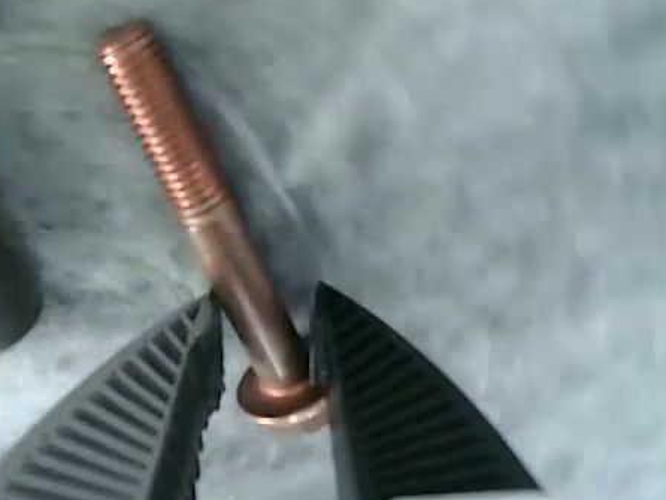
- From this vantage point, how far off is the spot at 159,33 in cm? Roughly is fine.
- approximately 10 cm
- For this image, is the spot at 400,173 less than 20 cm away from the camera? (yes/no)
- yes
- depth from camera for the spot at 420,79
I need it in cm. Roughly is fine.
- approximately 11 cm
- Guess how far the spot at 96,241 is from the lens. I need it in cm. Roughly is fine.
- approximately 12 cm
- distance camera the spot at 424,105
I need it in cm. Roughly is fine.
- approximately 11 cm
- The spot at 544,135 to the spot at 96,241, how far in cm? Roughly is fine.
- approximately 8 cm
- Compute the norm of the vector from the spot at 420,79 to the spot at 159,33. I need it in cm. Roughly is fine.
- approximately 4 cm
